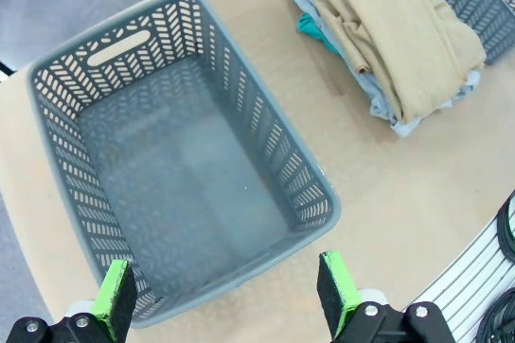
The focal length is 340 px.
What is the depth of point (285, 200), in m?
0.409
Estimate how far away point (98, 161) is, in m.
0.439
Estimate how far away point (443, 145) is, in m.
0.419
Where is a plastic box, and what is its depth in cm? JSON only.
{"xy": [187, 178], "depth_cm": 42.6}
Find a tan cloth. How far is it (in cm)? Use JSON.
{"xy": [398, 33], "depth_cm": 36.2}
